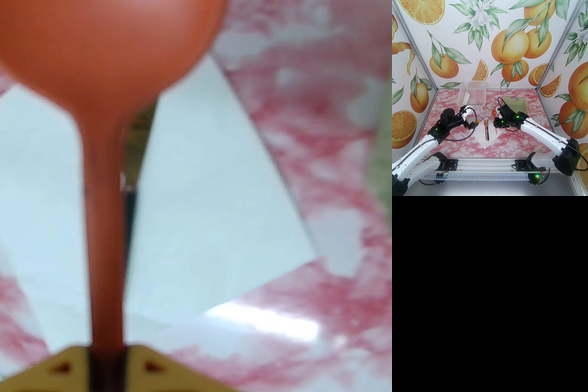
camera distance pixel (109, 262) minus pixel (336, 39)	-14.1 cm
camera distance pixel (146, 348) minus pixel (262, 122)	-14.2 cm
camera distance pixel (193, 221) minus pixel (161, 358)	16.4 cm
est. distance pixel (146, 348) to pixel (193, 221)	16.0 cm
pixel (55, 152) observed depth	25.7 cm
